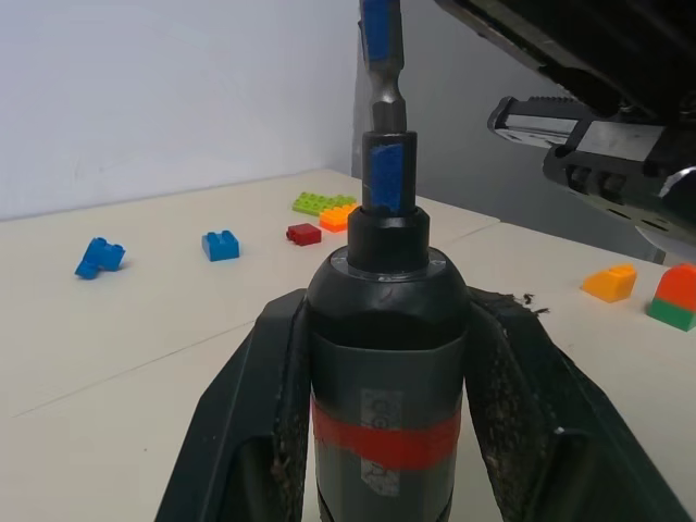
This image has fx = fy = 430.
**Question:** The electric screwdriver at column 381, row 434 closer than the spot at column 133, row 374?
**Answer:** yes

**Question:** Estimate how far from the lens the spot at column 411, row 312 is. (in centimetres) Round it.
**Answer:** 8

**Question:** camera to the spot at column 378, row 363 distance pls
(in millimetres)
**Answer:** 78

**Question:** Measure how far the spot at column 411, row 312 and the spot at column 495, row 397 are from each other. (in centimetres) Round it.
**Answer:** 2

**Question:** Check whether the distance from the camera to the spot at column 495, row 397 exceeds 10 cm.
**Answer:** no

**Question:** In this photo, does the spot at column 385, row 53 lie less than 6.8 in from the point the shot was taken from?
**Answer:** yes

